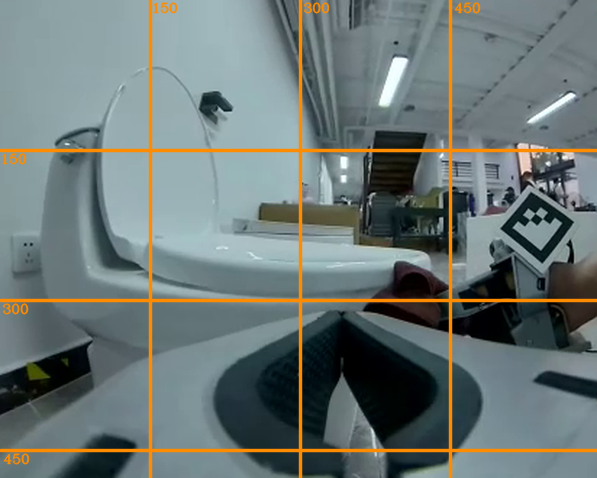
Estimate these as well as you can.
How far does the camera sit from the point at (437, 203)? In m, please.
About 3.6 meters.
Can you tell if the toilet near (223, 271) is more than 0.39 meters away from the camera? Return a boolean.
false
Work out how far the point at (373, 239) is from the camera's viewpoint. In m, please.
4.2 meters or so.
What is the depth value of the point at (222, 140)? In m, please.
Somewhere near 1.2 meters.
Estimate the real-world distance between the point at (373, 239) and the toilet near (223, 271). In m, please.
Looks like 4.2 meters.
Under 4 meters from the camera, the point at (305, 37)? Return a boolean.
true
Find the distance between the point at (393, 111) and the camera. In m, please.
I'd say 3.4 meters.
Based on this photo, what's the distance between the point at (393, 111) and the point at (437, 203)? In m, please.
Straight line: 2.0 meters.
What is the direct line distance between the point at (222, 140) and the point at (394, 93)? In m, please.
approx 3.0 meters
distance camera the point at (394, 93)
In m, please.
About 2.7 meters.
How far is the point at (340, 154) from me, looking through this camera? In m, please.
About 4.8 meters from the camera.
